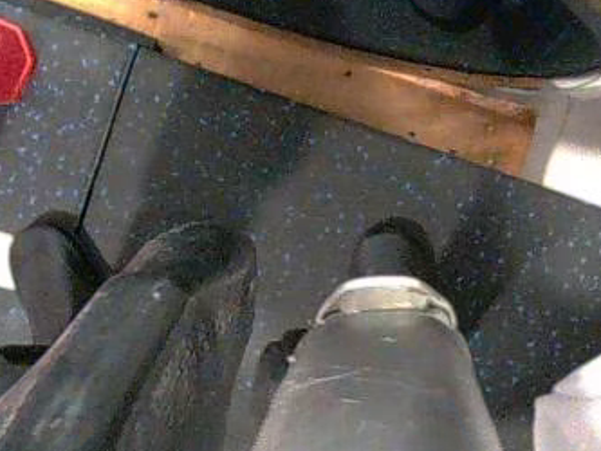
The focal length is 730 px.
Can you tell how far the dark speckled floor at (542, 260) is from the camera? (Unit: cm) 60.9 cm, roughly.
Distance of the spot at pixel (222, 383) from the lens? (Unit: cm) Around 8.9 cm.
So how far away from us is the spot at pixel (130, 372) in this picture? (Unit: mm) Close to 66 mm.
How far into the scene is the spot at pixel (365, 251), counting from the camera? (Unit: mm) Approximately 606 mm.
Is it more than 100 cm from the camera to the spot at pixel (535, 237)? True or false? False
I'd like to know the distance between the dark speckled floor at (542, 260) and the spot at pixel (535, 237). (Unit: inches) About 0.8 in, straight-line.
